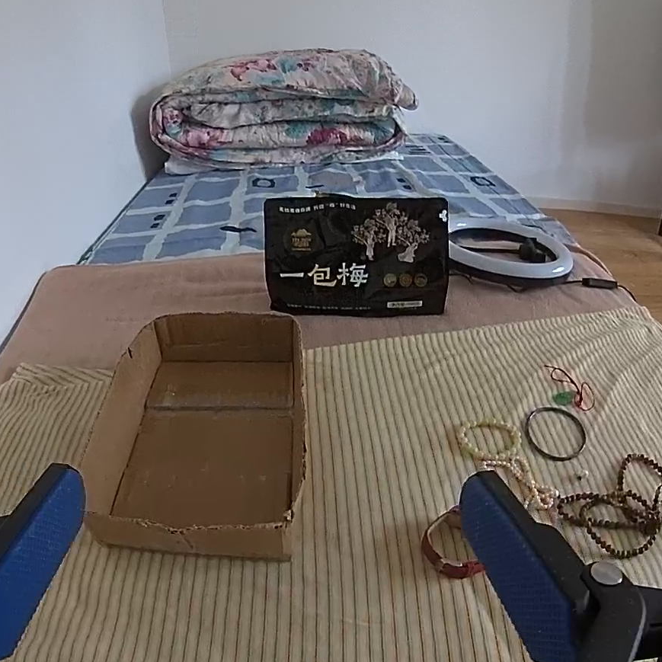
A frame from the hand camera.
In reality, the black snack bag is 15.1 centimetres wide.
Depth comparison of the red-strap watch and the black snack bag: the farther is the black snack bag.
From the camera's viewpoint, the farther of the empty open cardboard box and the folded quilt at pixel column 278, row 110 is the folded quilt.
A ruler laid along the black snack bag would read about 23.5 centimetres.
